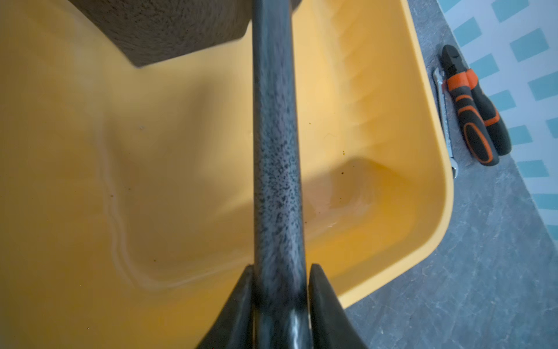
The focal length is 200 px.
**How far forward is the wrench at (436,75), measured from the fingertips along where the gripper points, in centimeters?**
22.4 cm.

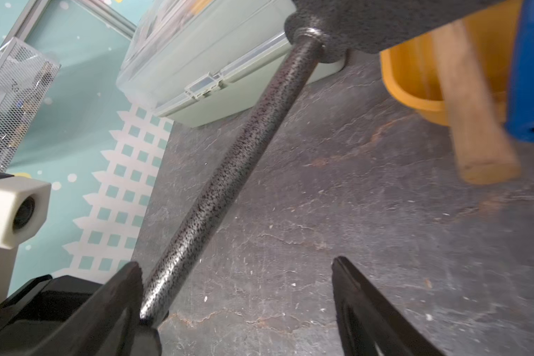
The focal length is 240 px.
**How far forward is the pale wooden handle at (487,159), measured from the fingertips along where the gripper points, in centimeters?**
5.5 cm.

